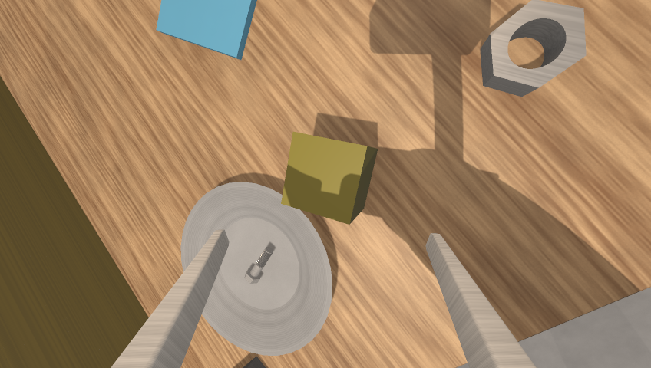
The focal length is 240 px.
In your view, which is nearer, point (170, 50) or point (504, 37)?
point (504, 37)

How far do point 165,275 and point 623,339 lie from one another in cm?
74.7

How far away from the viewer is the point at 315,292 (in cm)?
19.0

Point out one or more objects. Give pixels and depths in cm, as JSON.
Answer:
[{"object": "plate", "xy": [283, 280], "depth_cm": 20.9}, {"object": "nut", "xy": [546, 30], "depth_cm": 12.7}, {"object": "bolt", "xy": [255, 272], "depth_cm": 20.7}, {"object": "cube", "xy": [328, 176], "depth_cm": 14.0}]

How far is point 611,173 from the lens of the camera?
0.435 ft

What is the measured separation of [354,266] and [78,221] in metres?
0.593

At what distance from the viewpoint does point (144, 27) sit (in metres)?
0.237

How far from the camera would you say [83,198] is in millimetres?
304

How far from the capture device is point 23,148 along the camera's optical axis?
1.602 ft

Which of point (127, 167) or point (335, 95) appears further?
point (127, 167)

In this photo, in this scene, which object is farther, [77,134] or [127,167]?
[77,134]

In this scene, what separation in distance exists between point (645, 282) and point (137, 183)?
416 mm

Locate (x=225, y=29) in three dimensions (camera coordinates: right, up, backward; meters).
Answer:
(-0.084, 0.130, -0.199)

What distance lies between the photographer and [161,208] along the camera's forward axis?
25.7 centimetres

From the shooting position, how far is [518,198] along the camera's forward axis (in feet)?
0.487

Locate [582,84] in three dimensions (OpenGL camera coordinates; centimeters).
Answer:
(14.4, 5.6, -13.3)

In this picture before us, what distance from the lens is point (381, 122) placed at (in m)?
0.171

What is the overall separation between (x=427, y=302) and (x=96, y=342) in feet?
1.732
